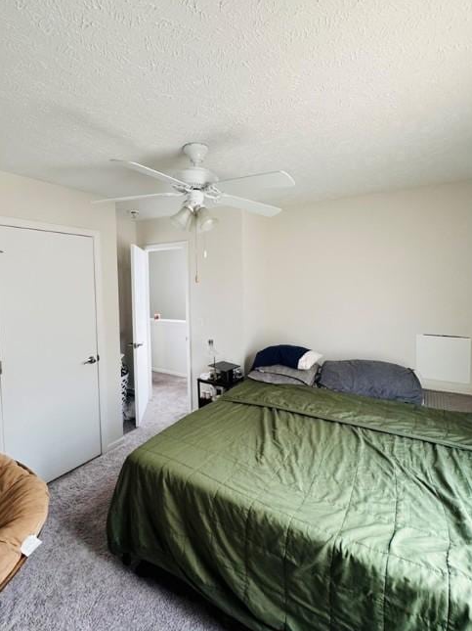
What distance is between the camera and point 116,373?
10.6 feet

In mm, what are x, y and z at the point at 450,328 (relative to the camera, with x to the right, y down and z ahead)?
(1866, 98, 2807)

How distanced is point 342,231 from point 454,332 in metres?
1.35

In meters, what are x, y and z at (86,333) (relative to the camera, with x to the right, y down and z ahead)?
(-1.35, 0.15, 2.89)

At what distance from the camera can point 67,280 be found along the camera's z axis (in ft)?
8.85

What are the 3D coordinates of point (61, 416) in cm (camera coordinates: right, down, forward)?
(-148, 84, 275)

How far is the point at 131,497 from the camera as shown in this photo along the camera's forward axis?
72.6 inches

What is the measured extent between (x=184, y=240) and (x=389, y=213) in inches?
89.3

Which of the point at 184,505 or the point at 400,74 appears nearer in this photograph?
the point at 400,74

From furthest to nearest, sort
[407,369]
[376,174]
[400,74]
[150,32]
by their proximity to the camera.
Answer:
1. [407,369]
2. [376,174]
3. [400,74]
4. [150,32]

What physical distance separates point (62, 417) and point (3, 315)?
3.27 ft

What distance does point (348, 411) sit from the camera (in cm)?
242

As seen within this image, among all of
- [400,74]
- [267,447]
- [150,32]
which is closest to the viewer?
[150,32]

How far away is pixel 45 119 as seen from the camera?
4.97ft

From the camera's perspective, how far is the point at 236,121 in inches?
61.4

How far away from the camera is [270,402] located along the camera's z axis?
260 centimetres

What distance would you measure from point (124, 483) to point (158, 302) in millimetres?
4587

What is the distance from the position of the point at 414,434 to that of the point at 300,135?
1913 mm

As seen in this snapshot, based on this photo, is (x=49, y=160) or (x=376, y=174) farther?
(x=376, y=174)

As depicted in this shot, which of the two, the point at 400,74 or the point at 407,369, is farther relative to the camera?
the point at 407,369

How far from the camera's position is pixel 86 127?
1594 millimetres

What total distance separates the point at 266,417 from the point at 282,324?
1.48m

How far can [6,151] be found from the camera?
1.87 meters
